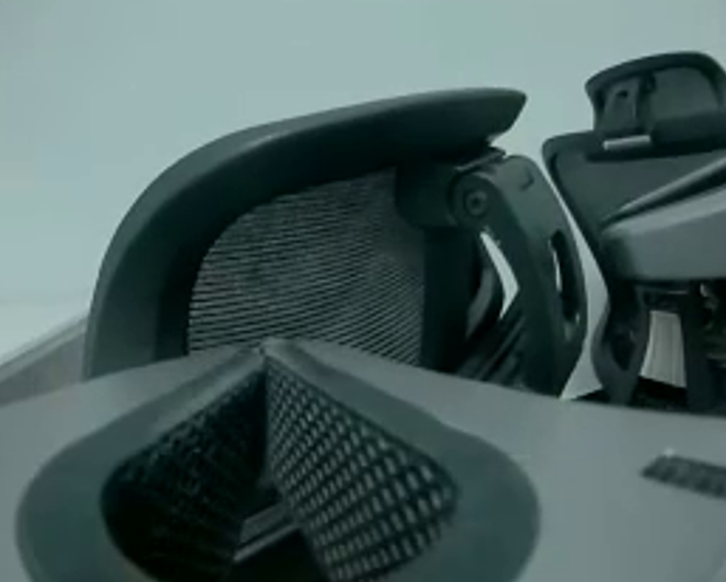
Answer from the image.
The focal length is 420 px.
How far does the camera sit from pixel 331,91?
About 46.0 inches from the camera.
I'd like the distance from the camera to pixel 617,74.
About 26.6 inches.
how far apart pixel 77,317 and pixel 114,281
roughly 49.8 inches
For the log: distance between pixel 617,74 and pixel 331,91?
Roughly 30.6 inches in a straight line.
I'm trying to tell which is farther from the camera, pixel 69,156 or pixel 114,281.
Pixel 69,156 is farther.
How long would a straight line from pixel 224,306 to pixel 557,43 be?
Estimated: 55.1 inches.
Relative to the camera, is pixel 557,43 nearer than pixel 224,306?
no
Could you estimate how far pixel 77,317 is from the camera?
The depth is 45.6 inches.
